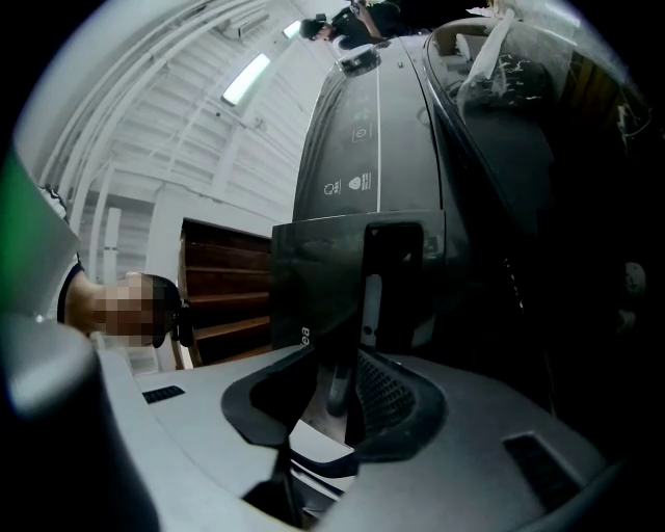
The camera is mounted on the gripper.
The wooden staircase @ column 223, row 292 and pixel column 256, row 200: which of them is farther from the lens? Pixel column 256, row 200.
How far would I have to move to get from pixel column 198, row 298 to the wooden staircase @ column 223, row 292 in a straight line? ~0.29 m.
which one closer to camera, pixel column 240, row 302 or pixel column 285, row 219? Pixel column 240, row 302.
At what distance from the camera does pixel column 219, row 225 appear? ~1.43 m.
